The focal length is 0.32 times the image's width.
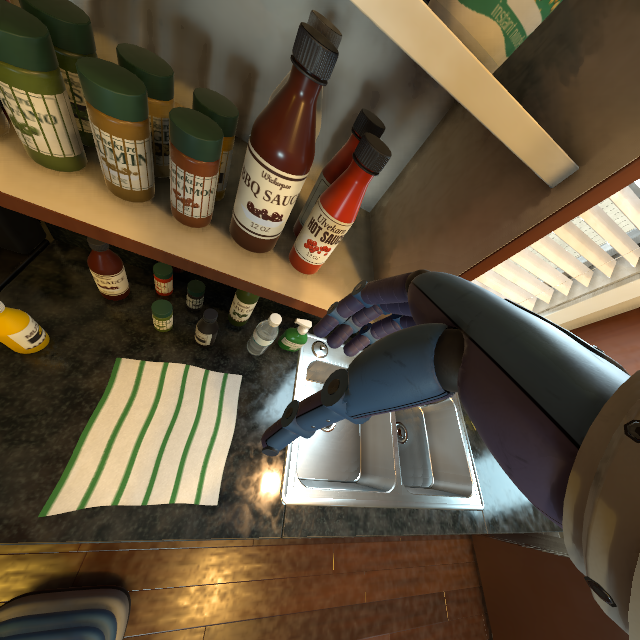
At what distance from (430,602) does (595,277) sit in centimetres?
206.8

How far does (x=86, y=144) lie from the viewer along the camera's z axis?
0.873 ft

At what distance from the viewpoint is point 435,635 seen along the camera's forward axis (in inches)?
56.09

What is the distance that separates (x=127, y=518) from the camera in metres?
0.47

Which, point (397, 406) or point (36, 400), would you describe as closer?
point (397, 406)

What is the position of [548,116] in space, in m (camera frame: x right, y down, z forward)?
(0.210, -0.187, 0.219)

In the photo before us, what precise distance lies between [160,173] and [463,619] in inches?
106.53

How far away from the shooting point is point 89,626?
791mm

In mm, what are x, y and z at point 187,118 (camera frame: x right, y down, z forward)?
(-117, -178, 210)

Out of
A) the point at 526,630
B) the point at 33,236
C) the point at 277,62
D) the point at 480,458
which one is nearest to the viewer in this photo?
the point at 277,62

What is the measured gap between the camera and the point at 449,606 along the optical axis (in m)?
1.54

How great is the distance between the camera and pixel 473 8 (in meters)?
0.15

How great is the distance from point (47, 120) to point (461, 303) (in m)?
0.35

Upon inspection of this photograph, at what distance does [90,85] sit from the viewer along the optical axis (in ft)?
0.59

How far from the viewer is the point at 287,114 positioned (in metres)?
0.20

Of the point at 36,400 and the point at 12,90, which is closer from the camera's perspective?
the point at 12,90

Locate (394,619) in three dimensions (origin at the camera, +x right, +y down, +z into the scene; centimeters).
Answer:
(42.9, 172.3, 136.6)

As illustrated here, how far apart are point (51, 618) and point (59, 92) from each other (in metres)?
1.46

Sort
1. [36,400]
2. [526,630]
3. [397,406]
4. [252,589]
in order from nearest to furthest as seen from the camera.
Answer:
1. [397,406]
2. [36,400]
3. [252,589]
4. [526,630]

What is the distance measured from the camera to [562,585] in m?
1.34

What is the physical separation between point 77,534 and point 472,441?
1.26 m

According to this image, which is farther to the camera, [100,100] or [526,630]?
[526,630]

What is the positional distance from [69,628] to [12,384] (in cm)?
93.4
